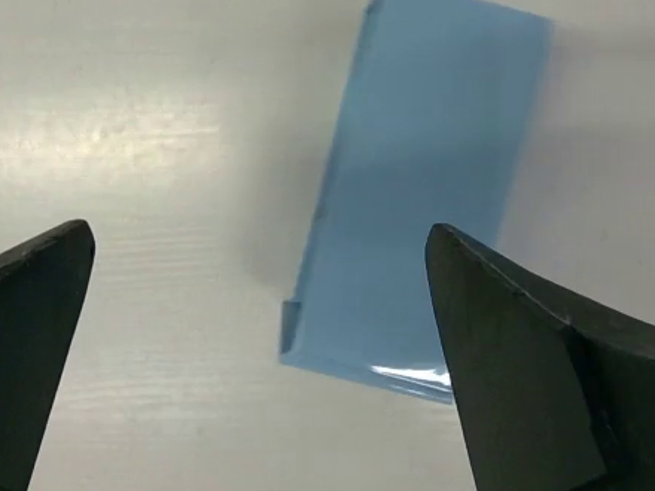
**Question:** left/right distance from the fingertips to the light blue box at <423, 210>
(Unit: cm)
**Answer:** right by 6.3cm

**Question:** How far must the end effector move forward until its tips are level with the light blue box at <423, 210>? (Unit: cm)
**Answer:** approx. 5.4cm

